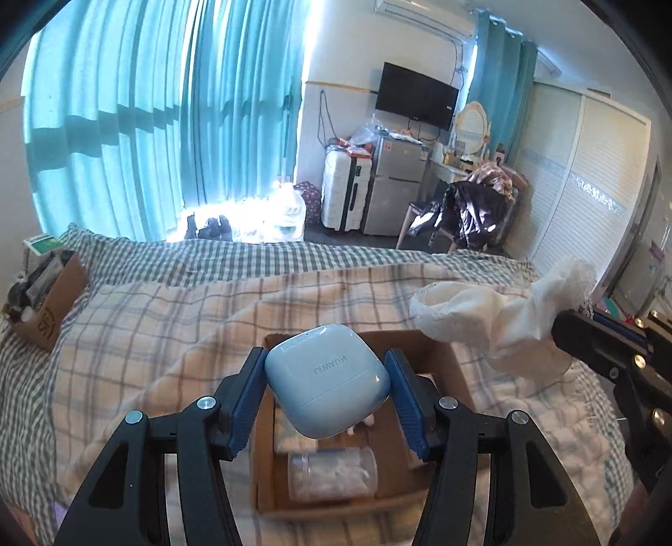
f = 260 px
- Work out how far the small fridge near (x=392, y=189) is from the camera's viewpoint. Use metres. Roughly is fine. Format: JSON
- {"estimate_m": 1.80}
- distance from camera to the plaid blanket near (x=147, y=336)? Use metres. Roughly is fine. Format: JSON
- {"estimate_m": 0.31}
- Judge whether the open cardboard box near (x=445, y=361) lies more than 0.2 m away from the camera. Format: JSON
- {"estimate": true}
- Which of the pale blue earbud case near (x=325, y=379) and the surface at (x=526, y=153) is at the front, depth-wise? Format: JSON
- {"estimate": "pale blue earbud case near (x=325, y=379)"}
